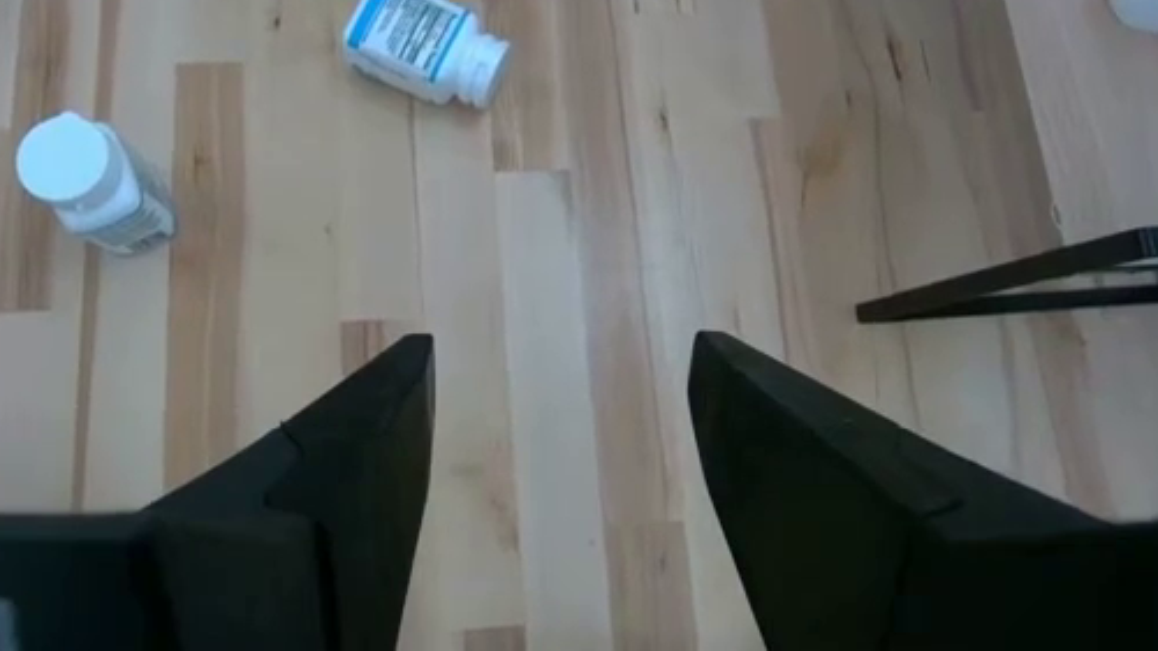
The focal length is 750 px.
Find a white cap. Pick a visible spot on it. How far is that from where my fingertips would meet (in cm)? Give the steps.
Where the fingertips would meet: at (572, 366), depth ≈ 10.9 cm
White cap: at (66, 151), depth ≈ 32.5 cm
Ahead = object depth - fingertip depth = 32.5 - 10.9 = 21.6 cm
Right of the fingertips ≈ -20.0 cm
Down from the fingertips ≈ -5.6 cm
Distance = sqrt(ahead^2 + right^2 + down^2) = sqrt(21.6^2 + (-20.0)^2 + (-5.6)^2) = 30.0 cm
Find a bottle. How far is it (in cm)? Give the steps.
Position in the image: (418, 45)
Edge pixels: (352, 14), (498, 77)
Apparent span = sqrt((498 - 352)^2 + (77 - 14)^2) = 159 px
Physical span ≈ 8.6 cm
Depth = focal length * physical span / apparent span = 750 * 8.6 / 159 = 40.6 cm
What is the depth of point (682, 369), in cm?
40.7
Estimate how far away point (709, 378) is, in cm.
9.8
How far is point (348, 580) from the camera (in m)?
0.07
